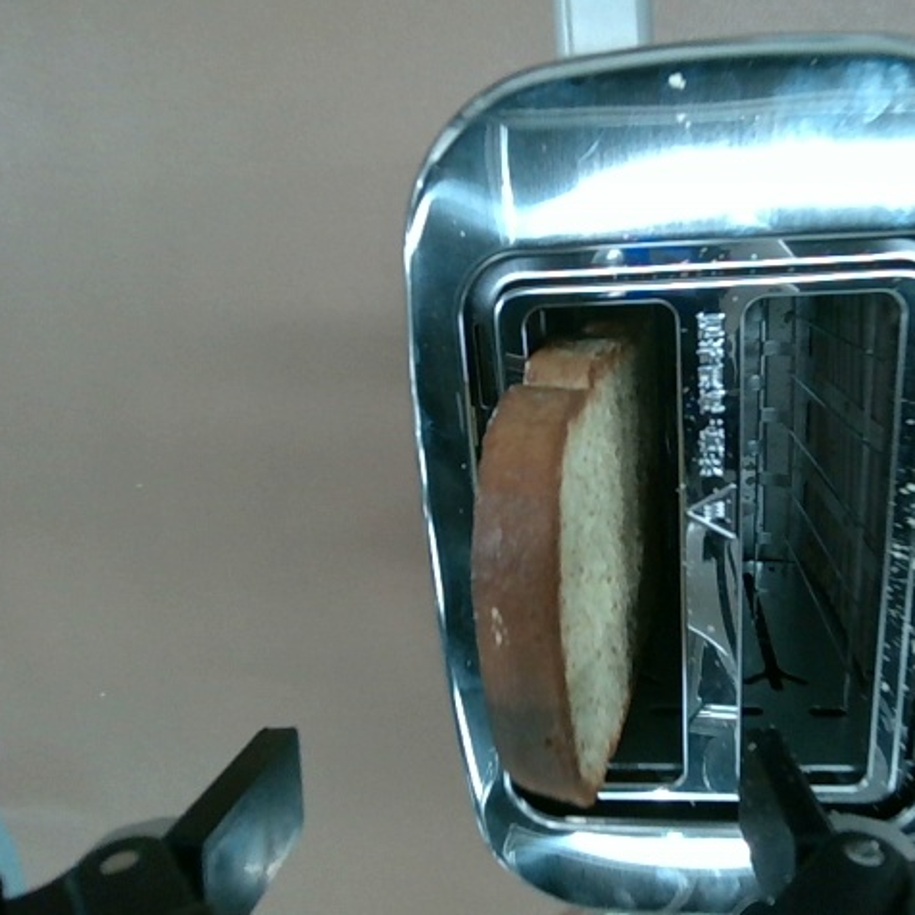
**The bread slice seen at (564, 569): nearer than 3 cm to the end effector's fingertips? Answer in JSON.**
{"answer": false}

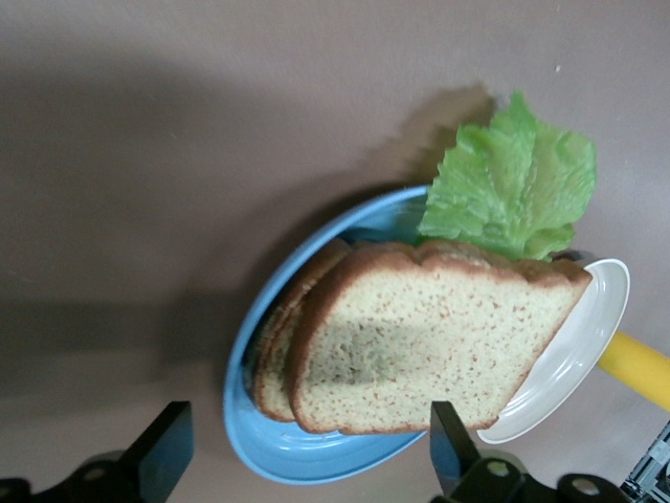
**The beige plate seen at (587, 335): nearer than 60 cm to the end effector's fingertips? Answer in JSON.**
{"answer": true}

